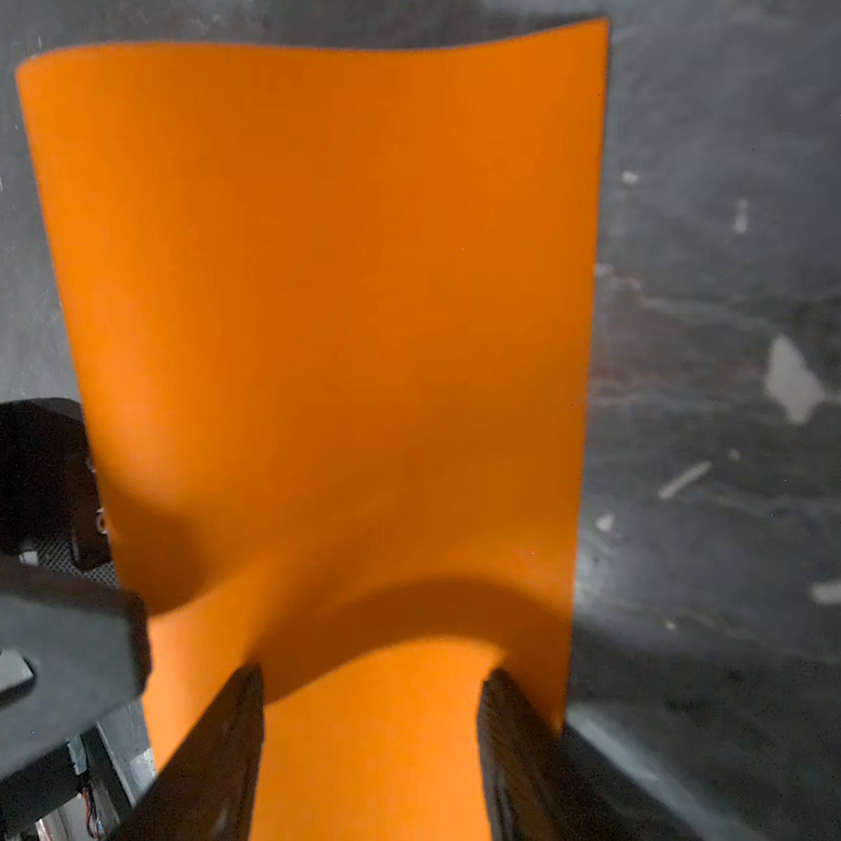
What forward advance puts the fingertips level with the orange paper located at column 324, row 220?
0.017 metres

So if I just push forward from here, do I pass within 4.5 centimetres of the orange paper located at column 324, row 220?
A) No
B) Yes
A

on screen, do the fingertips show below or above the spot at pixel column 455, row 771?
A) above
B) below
A

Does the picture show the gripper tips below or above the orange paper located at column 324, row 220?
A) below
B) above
A

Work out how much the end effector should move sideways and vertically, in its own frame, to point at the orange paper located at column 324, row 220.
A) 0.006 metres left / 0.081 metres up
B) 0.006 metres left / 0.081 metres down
A

